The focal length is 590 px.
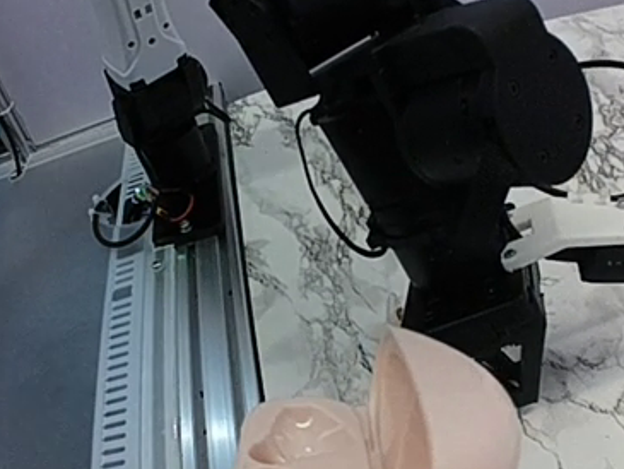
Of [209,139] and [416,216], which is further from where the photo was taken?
[209,139]

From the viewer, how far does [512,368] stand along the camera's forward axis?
322 millimetres

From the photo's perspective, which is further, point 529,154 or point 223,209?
point 223,209

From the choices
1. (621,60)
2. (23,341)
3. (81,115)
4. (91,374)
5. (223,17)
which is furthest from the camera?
(81,115)

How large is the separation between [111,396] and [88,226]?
0.769ft

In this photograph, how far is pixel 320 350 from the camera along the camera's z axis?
0.407 m

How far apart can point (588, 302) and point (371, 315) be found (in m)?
0.157

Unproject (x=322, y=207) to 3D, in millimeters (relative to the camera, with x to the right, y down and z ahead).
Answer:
(9, -24, 523)

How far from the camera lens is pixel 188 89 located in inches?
20.03

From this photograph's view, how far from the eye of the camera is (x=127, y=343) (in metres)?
0.454

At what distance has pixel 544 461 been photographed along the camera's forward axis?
0.307 meters

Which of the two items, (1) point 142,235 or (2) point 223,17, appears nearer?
(2) point 223,17

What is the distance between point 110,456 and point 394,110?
303 mm

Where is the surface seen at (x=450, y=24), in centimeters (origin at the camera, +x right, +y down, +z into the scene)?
(4.9, -7.2, 19.2)

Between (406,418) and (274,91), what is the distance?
20.9cm

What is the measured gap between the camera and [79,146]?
0.737 metres

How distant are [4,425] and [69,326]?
10.8cm

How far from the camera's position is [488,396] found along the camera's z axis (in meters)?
0.070

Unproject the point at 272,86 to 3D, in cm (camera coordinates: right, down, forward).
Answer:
(-1.8, -6.7, 26.1)

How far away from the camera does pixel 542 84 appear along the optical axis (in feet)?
0.646

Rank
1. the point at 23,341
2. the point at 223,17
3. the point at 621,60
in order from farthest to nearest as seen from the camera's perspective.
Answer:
the point at 621,60 > the point at 23,341 > the point at 223,17

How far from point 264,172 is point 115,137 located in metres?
0.259

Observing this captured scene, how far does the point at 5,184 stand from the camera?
0.714 meters
